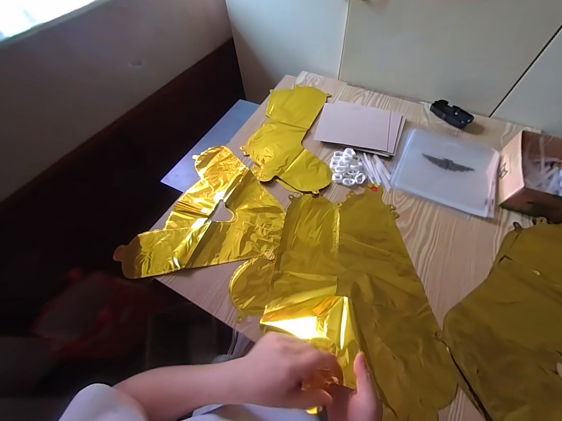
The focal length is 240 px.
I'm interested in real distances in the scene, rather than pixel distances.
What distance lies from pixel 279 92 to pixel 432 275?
0.686m

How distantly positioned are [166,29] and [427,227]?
3.593 feet

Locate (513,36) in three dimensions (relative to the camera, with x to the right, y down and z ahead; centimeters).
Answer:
(54.8, -41.1, 55.6)

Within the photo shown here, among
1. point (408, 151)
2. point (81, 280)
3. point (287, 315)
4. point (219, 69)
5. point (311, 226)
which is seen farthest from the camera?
point (219, 69)

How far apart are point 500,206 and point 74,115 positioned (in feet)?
3.534

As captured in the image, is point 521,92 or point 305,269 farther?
point 521,92

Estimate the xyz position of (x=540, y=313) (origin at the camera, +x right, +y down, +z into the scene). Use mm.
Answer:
(451, 180, 411)

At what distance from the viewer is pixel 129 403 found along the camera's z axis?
0.931 feet

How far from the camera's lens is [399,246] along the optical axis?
49.4 cm

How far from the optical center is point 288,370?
27.4 centimetres

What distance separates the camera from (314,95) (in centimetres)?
77.3

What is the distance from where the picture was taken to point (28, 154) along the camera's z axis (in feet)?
1.945

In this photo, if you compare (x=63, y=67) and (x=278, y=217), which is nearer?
(x=278, y=217)

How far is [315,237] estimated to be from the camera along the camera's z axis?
0.515 m

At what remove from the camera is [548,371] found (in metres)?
0.373

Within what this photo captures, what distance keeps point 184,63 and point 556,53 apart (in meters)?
1.224

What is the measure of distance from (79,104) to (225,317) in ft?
2.272

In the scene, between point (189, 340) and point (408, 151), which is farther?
point (189, 340)

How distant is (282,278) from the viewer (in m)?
0.468

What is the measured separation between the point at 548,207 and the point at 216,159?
2.465ft

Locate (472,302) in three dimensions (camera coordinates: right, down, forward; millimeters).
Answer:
(347, 167, 427)

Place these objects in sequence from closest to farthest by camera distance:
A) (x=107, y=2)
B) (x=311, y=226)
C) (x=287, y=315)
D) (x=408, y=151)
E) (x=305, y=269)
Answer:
(x=287, y=315) → (x=305, y=269) → (x=311, y=226) → (x=408, y=151) → (x=107, y=2)

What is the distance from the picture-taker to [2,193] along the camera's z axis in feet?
2.050
